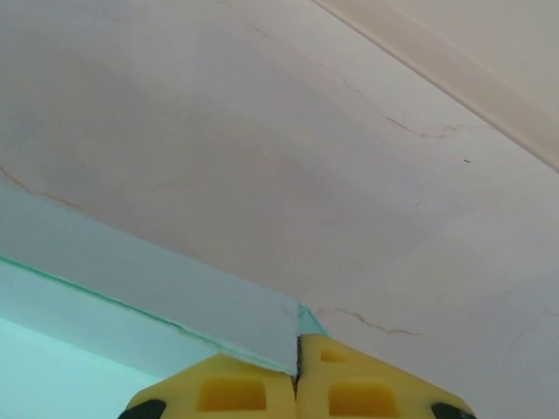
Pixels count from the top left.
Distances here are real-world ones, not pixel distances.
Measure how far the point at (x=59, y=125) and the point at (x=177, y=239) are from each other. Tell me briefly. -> Best guess: 11.2 centimeters.
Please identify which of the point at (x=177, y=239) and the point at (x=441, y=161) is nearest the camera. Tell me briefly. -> The point at (x=177, y=239) is closer to the camera.
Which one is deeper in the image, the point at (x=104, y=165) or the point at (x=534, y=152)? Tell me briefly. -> Looks like the point at (x=534, y=152).
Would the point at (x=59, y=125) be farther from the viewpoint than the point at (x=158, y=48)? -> No
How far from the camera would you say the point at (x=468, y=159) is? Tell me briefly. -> It's roughly 35.4 centimeters from the lens.
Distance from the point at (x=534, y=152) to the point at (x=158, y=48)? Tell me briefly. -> Roughly 34.2 centimeters.
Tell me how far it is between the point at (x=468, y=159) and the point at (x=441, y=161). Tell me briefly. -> approx 2.9 centimeters
